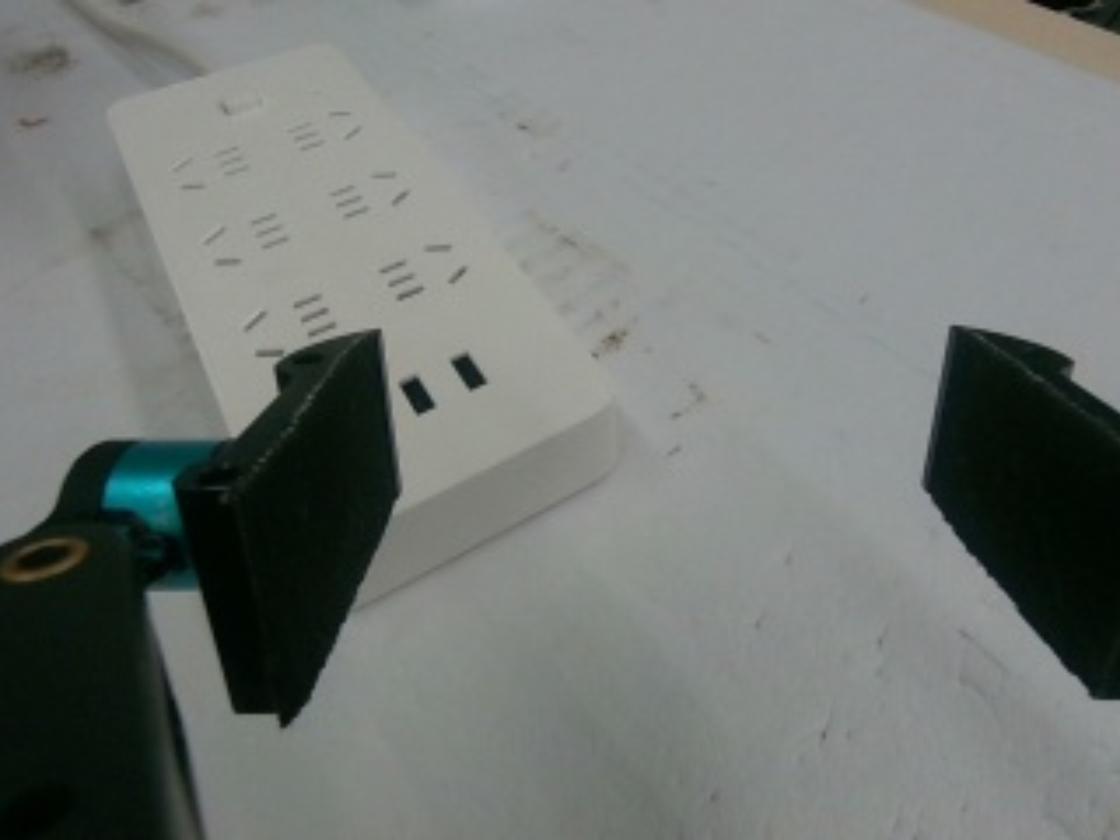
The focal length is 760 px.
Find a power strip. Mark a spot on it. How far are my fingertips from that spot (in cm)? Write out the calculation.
Where the fingertips would meet: at (661, 463), depth ≈ 11.2 cm
Power strip: at (327, 239), depth ≈ 22.2 cm
Ahead = object depth - fingertip depth = 22.2 - 11.2 = 11.0 cm
Right of the fingertips ≈ -8.9 cm
Down from the fingertips ≈ -5.9 cm
Distance = √(ahead² + right² + down²) = √(11.0² + (-8.9)² + (-5.9)²) = 15.3 cm
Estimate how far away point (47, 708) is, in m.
0.05
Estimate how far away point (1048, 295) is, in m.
0.24
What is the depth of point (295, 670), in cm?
8.0
